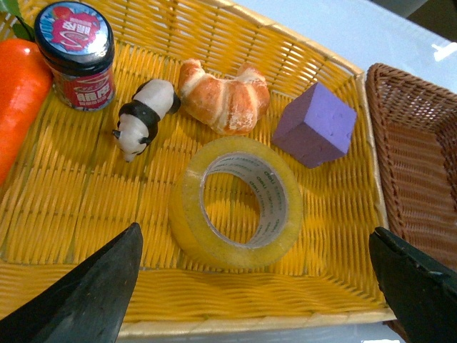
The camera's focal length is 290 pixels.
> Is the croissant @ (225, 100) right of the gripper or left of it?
left
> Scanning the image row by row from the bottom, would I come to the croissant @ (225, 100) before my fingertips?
no
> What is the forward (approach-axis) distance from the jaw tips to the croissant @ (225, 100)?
around 18.6 cm
